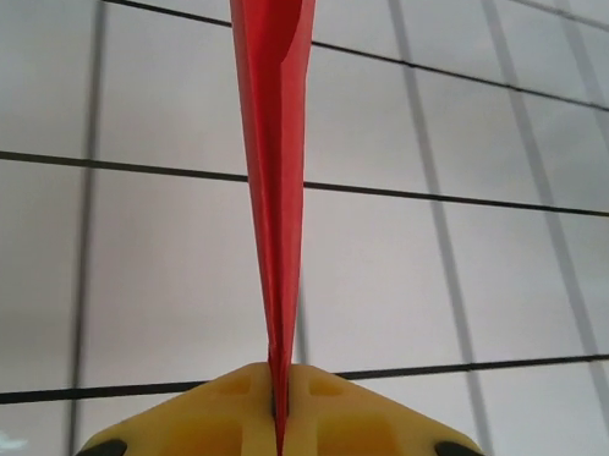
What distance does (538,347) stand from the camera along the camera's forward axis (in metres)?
0.30

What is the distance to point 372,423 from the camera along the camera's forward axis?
0.07 meters

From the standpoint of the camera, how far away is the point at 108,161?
22.1 centimetres

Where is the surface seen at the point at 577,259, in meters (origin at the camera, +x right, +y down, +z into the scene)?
(0.186, 0.021, 0.341)

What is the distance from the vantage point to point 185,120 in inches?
9.67

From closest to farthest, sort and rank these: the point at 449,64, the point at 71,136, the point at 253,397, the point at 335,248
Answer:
1. the point at 253,397
2. the point at 71,136
3. the point at 335,248
4. the point at 449,64

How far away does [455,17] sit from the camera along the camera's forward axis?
1.239ft

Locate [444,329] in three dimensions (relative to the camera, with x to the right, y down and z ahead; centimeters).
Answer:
(7.6, 5.5, 27.2)

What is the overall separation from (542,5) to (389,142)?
10.33 inches

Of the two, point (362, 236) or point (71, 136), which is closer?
point (71, 136)

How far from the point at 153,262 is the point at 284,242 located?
158 millimetres

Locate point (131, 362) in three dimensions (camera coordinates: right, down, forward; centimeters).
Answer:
(-7.2, 5.6, 19.8)

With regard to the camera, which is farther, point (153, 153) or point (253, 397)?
point (153, 153)

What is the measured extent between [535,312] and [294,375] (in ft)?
0.88

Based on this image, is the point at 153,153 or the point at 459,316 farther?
the point at 459,316

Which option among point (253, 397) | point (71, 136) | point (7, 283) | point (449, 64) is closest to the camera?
point (253, 397)

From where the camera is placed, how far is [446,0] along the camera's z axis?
0.38 m

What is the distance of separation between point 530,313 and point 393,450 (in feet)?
0.89

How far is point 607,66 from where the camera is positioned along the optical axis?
45.3 cm

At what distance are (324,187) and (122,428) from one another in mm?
212

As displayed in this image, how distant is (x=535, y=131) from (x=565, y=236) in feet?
0.27

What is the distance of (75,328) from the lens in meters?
0.19

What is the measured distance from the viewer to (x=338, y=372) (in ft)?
0.78
